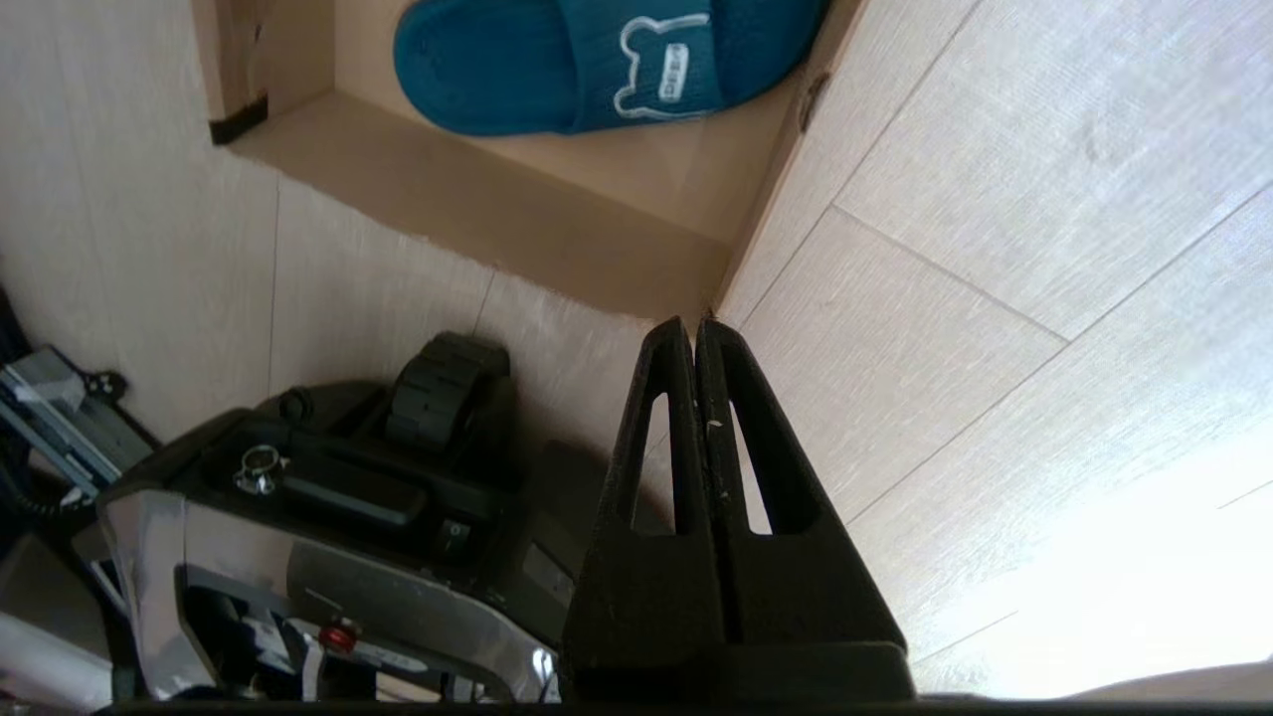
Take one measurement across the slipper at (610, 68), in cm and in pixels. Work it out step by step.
Actual size: about 25.4 cm
Opposite edges: (396, 68), (792, 68)
Apparent size = 792 - 396 = 396 px
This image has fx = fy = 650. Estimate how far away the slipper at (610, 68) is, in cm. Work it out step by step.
Distance = focal length * actual size / apparent size = 650 * 25.4 / 396 = 41.7 cm
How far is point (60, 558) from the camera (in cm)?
87.2
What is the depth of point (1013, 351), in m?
0.464
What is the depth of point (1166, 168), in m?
0.371
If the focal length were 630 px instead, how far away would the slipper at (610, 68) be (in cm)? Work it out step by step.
Distance = focal length * actual size / apparent size = 630 * 25.4 / 396 = 40.4 cm
